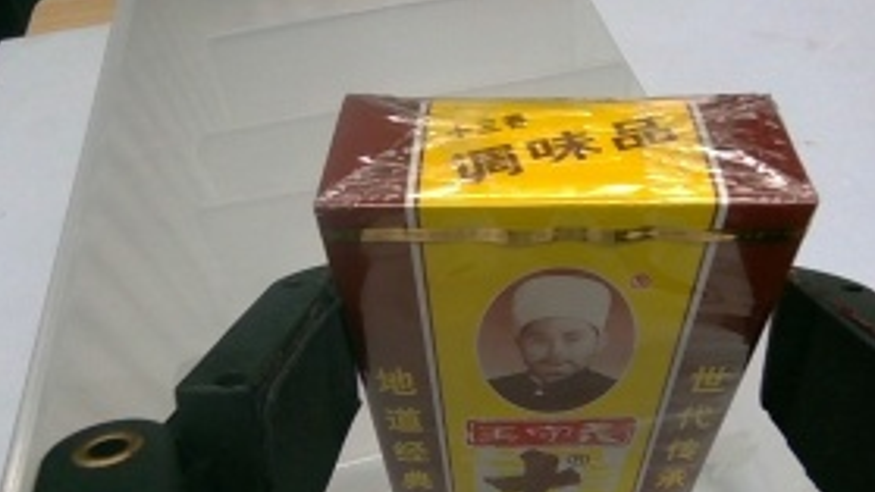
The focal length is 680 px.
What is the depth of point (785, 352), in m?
0.090
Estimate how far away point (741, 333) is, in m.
0.087
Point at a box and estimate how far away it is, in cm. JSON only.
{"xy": [562, 233], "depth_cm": 7.6}
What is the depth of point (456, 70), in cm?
23.7
